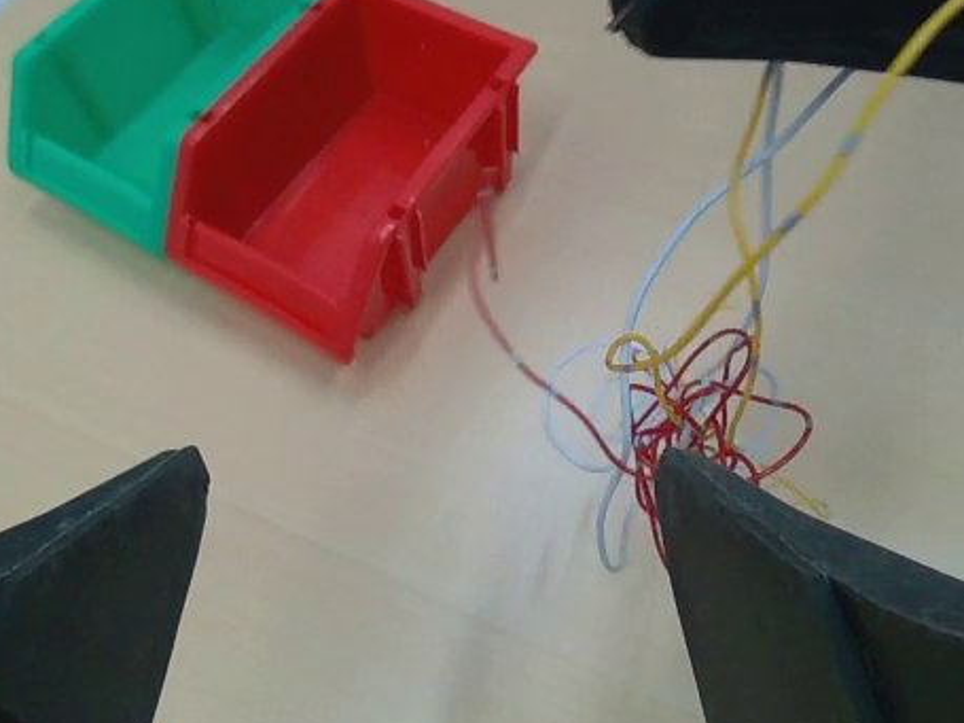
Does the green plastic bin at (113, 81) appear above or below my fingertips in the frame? In the frame, the green plastic bin at (113, 81) is above the fingertips.
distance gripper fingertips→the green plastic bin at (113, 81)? Around 0.428m to the green plastic bin at (113, 81).
